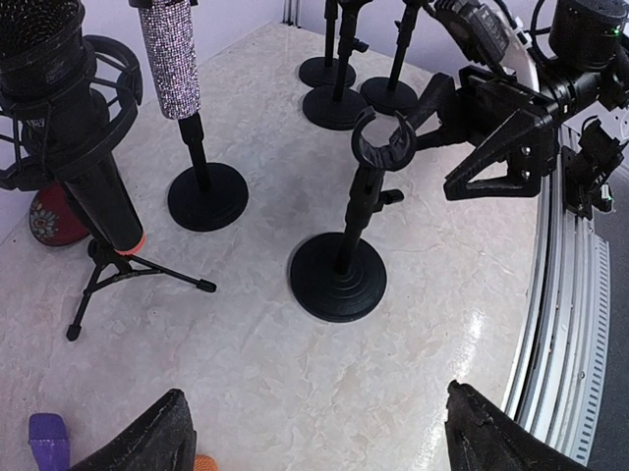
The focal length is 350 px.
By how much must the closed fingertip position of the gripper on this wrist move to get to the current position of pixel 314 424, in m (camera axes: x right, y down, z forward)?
(-0.003, 0.139, 0.221)

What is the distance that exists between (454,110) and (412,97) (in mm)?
414

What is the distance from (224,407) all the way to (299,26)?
0.92m

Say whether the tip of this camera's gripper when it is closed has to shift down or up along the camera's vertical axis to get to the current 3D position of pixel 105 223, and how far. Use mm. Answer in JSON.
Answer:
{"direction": "up", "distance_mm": 60}

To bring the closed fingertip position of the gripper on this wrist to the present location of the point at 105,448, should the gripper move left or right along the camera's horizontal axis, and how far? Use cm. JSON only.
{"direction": "left", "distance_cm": 4.9}

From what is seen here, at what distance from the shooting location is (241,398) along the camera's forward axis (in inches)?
12.71

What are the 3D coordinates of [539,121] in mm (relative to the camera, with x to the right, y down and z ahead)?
(149, -77, 190)

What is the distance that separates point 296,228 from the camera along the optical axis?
0.44 m

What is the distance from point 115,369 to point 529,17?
940 mm

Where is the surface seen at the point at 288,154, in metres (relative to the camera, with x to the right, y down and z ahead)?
(-0.040, -0.122, 0.510)

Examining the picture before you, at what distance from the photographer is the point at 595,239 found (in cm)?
48.0

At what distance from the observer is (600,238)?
1.584 ft

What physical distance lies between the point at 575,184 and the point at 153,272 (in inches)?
28.01

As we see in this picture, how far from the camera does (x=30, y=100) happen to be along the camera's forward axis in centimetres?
10.1

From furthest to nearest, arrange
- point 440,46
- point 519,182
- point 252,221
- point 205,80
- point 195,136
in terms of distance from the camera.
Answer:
1. point 440,46
2. point 205,80
3. point 252,221
4. point 195,136
5. point 519,182

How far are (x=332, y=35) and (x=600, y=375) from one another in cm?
71.1

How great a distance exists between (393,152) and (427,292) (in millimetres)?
236

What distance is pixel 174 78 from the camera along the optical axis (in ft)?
0.78

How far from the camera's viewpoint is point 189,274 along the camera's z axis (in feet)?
1.28

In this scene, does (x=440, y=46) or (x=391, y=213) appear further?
(x=440, y=46)

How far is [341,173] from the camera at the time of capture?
498 mm

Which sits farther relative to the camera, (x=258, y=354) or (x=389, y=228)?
(x=389, y=228)

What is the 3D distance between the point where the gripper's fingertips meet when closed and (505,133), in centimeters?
20.3

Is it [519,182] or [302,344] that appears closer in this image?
[519,182]

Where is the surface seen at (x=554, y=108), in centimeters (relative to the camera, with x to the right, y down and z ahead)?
(17.2, -9.2, 19.7)

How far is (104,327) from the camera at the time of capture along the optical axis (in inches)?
13.52

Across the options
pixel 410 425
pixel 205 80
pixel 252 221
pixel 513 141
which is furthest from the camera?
pixel 205 80
